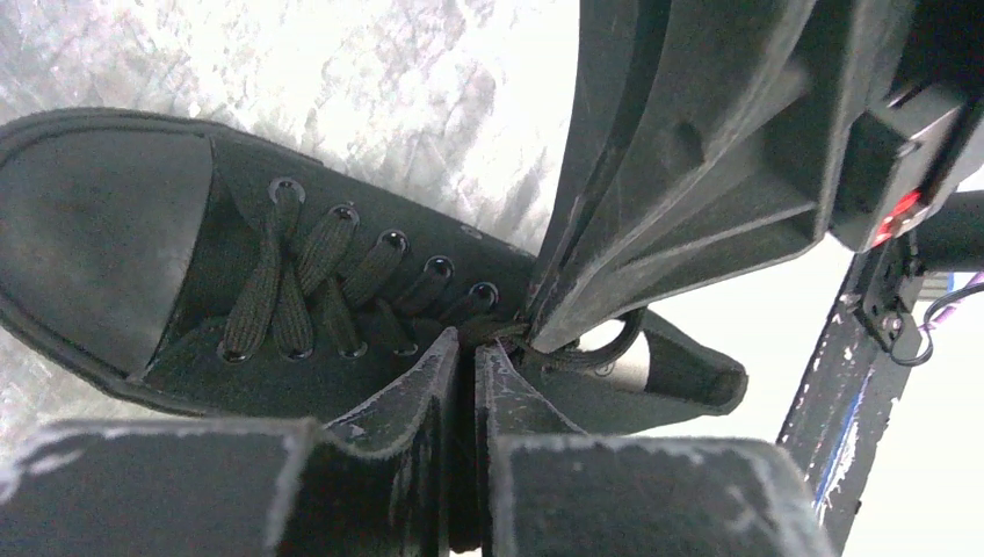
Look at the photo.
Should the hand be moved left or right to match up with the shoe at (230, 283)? left
